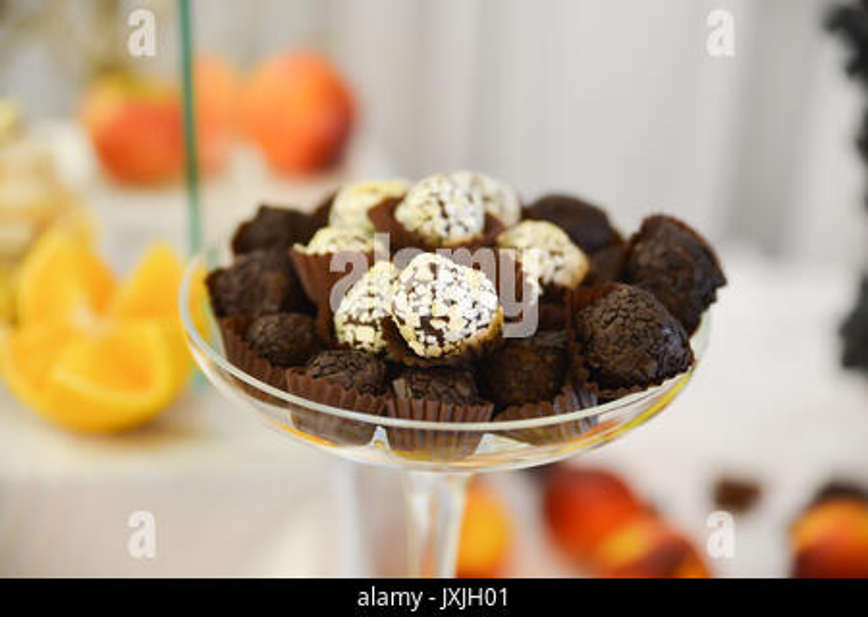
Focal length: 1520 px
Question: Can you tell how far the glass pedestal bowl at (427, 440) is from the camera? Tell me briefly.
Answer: 42.2 cm or so.

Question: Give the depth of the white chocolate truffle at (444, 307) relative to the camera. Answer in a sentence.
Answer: It's about 43.8 cm away.

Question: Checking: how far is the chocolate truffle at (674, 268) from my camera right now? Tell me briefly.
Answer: Depth: 48.1 cm.

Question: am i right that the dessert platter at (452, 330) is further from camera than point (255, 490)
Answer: no

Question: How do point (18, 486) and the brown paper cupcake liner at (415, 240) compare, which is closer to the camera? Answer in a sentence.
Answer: The nearer one is the brown paper cupcake liner at (415, 240).

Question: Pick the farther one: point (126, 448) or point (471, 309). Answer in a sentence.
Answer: Point (126, 448) is the more distant one.

